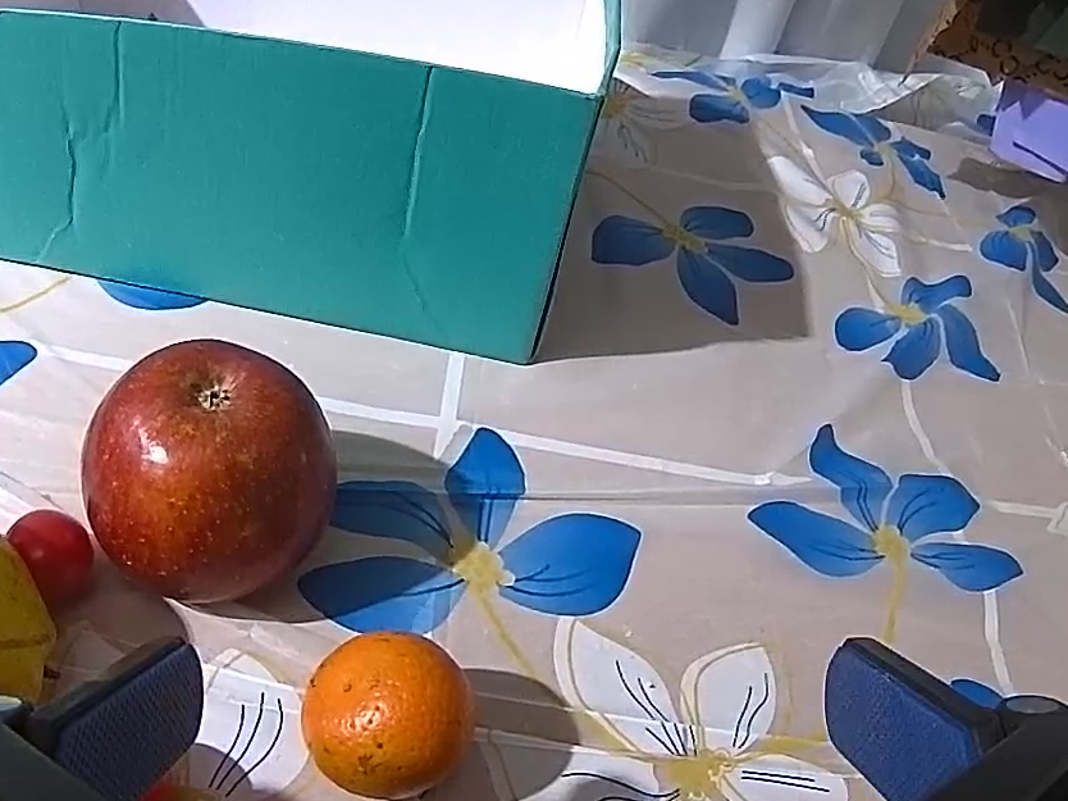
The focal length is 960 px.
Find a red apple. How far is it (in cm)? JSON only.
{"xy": [210, 454], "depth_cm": 22.5}
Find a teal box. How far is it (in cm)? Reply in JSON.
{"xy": [309, 101], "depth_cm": 28.5}
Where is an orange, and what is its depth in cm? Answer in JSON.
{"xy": [387, 715], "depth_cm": 20.4}
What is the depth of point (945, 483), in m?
0.354
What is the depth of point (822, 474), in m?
0.343
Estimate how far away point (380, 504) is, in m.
0.294
